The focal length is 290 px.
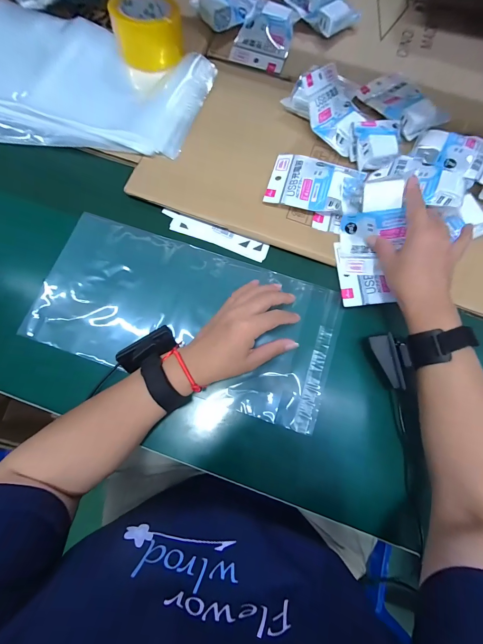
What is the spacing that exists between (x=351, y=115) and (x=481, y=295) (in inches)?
13.73

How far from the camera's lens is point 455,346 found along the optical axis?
295mm

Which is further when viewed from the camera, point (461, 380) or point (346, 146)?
point (346, 146)

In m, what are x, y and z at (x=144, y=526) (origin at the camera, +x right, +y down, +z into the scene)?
(-0.083, 0.174, 0.245)

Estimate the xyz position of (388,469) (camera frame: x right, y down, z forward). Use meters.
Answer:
(0.182, 0.183, 0.355)

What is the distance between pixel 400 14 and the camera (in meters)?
0.556

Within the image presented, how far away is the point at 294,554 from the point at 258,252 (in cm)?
35.6

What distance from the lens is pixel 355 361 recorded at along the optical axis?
388mm

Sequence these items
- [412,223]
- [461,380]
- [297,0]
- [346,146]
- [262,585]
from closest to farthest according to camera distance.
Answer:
1. [262,585]
2. [461,380]
3. [412,223]
4. [346,146]
5. [297,0]

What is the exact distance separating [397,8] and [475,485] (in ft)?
2.699

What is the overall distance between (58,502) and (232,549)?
17.4cm

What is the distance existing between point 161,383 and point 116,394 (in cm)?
5.7

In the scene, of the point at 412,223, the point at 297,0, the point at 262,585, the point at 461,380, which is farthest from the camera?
the point at 297,0

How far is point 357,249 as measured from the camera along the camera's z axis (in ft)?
1.316

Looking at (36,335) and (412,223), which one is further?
(36,335)

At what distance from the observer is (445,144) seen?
431mm

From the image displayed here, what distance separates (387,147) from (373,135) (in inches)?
1.14

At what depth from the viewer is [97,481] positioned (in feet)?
1.030

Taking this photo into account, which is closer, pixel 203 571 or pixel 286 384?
pixel 203 571

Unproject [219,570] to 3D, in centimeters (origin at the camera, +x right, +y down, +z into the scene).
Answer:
(-1.9, 21.1, 24.4)

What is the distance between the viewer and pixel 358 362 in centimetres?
38.7

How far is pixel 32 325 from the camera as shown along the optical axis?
0.386m

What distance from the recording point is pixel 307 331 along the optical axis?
39.6 centimetres
